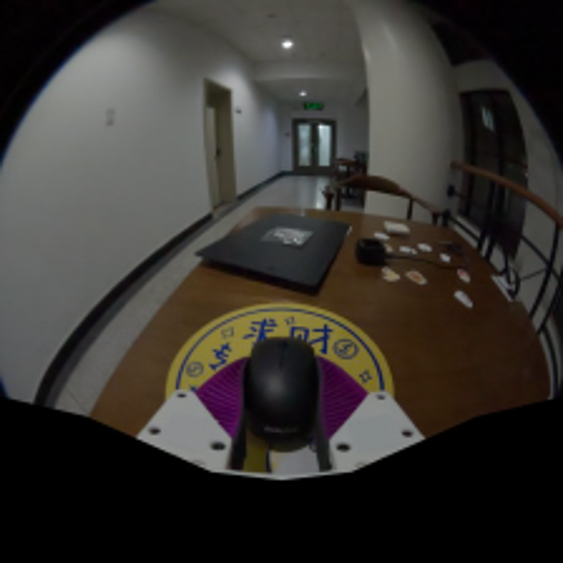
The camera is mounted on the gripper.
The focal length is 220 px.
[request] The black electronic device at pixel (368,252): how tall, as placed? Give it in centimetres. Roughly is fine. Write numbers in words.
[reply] Three centimetres.
